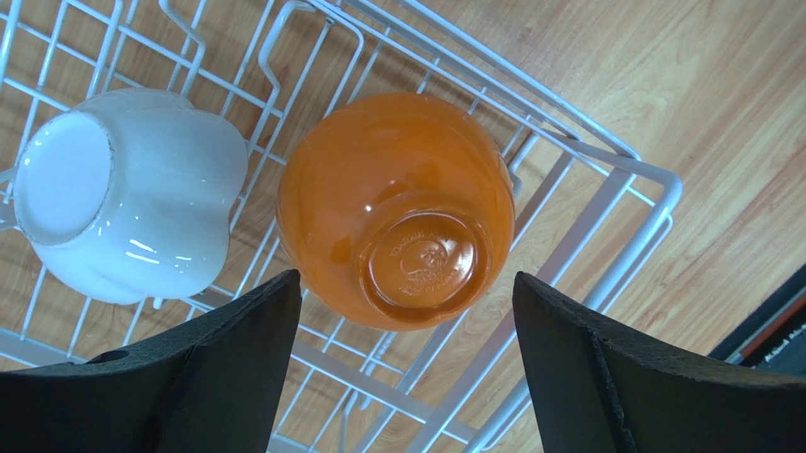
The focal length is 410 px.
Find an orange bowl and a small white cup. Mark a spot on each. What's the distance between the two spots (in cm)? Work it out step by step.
Orange bowl: at (395, 209), depth ≈ 15.2 cm
Small white cup: at (130, 170), depth ≈ 14.5 cm
Difference across the image ≈ 9.6 cm
Depth difference = 15.2 - 14.5 = 0.7 cm
Straight-line distance = √(difference across the image² + depth difference²) = √(9.6² + 0.7²) = 9.6 cm
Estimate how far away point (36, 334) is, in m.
0.29
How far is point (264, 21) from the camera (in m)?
0.23
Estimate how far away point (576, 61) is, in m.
0.24
